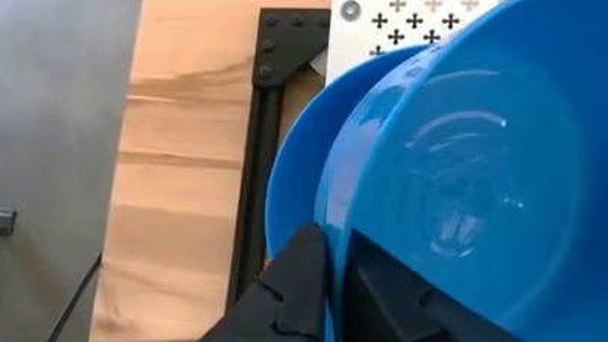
Distance, please: fingertips to the top blue bowl at x=554, y=159. Answer in a sentence. From the end effector fingertips to the top blue bowl at x=554, y=159 it is 8.2cm.
